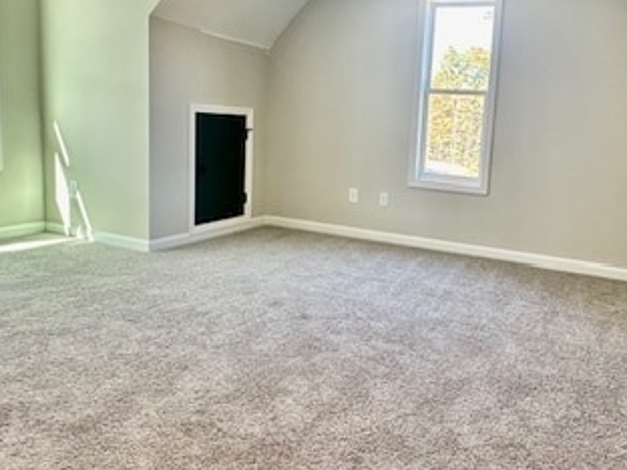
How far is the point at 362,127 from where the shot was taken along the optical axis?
15.7 ft

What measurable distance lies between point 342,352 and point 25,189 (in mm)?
3636

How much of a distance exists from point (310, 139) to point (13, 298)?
270cm

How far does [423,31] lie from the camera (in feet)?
14.0

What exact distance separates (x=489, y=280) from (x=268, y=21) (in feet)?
10.1

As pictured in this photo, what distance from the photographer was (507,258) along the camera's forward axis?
13.9ft

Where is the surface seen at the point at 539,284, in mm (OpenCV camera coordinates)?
(1716, 362, 3630)

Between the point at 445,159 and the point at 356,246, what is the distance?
1.13 meters

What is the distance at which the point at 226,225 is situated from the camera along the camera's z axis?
16.9 ft

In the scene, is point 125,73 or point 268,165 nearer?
point 125,73

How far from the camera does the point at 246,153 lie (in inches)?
205

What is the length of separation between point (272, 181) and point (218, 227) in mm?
759

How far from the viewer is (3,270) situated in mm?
4008

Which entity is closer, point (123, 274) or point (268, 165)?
point (123, 274)

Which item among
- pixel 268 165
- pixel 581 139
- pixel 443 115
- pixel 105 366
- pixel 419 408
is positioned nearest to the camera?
pixel 419 408

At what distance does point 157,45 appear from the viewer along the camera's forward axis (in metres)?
4.20

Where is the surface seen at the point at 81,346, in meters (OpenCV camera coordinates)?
(-1.05, 0.51, 2.80)

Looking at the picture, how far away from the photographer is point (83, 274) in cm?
393

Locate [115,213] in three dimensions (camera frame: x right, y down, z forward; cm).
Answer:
(-155, -22, 466)

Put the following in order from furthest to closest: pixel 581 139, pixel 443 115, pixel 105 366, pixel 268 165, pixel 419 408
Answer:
pixel 268 165
pixel 443 115
pixel 581 139
pixel 105 366
pixel 419 408

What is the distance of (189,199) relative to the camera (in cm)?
476

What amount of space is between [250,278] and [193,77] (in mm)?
1876

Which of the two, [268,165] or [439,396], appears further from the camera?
[268,165]
